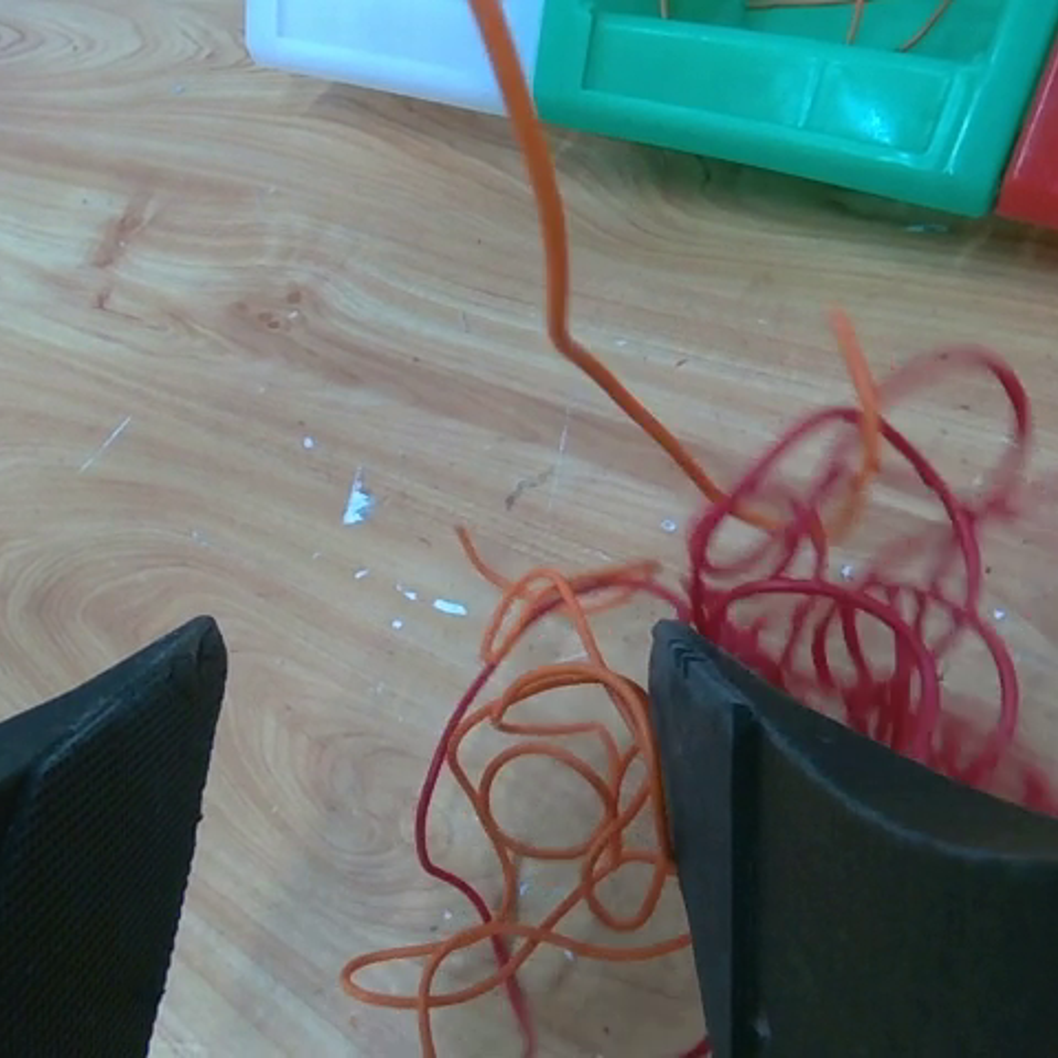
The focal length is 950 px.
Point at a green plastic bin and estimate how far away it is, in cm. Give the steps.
Position in the image: (728, 82)
Edge pixels: (538, 108), (1026, 108)
Size in pixels = 1026 − 538 = 488 px
True size ≈ 11.9 cm
Depth = focal length × true size / size in pixels = 950 × 11.9 / 488 = 23.2 cm
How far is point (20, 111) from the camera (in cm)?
41.2
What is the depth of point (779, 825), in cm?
8.5
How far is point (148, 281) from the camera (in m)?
0.323
